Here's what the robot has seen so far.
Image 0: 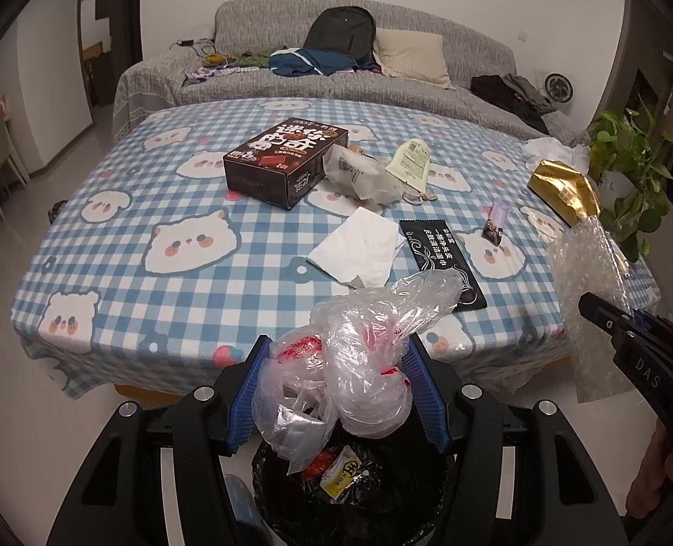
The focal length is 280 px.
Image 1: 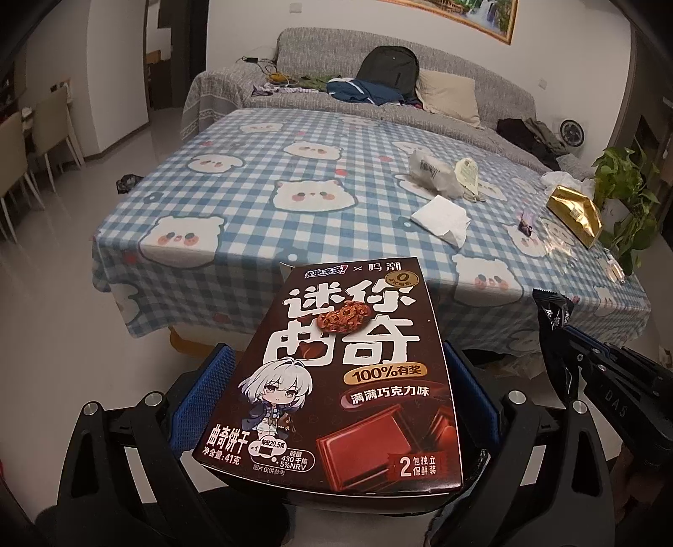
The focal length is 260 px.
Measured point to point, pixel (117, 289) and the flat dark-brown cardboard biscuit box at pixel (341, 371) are 33.9 cm apart.
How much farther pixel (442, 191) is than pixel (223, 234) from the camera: 10.8 cm.
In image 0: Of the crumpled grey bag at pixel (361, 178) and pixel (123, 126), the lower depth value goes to the crumpled grey bag at pixel (361, 178).
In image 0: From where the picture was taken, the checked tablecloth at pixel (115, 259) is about 22.4 cm away.
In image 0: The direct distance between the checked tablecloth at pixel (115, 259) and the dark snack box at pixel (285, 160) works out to 21.5 cm.
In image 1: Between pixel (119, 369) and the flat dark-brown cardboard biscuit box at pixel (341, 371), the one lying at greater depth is pixel (119, 369).
